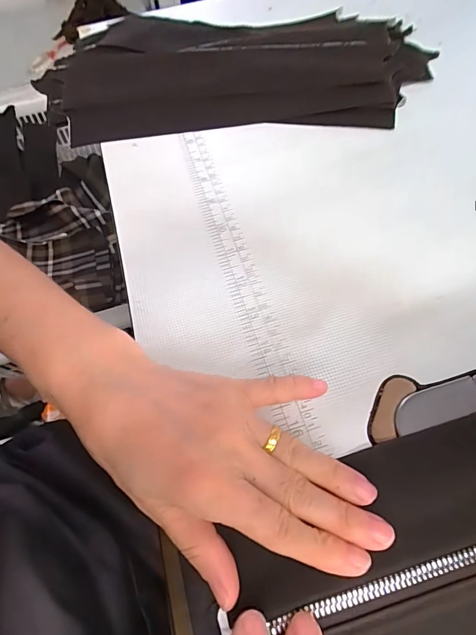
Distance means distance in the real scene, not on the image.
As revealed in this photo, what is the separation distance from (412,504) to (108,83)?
39.3 cm

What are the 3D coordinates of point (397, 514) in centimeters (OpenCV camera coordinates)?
(7.5, 9.3, 17.7)

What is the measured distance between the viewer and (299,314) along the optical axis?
0.237 metres

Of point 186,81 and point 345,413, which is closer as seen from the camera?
point 345,413

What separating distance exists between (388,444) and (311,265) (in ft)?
0.395

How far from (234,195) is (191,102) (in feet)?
0.377

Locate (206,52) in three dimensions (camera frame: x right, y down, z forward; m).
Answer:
(-0.028, -0.242, 0.345)

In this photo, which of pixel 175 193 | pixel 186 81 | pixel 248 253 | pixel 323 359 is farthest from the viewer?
pixel 186 81

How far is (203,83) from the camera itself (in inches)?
13.28

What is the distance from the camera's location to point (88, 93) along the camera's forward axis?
1.124 ft

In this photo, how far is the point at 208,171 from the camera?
30.3 centimetres

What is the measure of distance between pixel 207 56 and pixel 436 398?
341 millimetres

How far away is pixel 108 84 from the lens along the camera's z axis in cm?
33.9

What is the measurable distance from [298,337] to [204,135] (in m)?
0.204

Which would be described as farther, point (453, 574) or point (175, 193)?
point (175, 193)

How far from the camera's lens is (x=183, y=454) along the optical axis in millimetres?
156

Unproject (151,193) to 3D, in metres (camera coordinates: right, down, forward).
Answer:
(-0.068, -0.098, 0.298)

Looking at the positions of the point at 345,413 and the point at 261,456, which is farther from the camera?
the point at 345,413

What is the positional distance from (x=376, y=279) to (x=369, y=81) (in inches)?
7.78

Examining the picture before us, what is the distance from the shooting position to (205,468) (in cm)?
15.5

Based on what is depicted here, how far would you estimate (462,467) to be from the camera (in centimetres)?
18.5

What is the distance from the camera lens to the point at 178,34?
13.89 inches

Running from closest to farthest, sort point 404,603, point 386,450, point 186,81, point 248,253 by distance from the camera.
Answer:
point 404,603, point 386,450, point 248,253, point 186,81
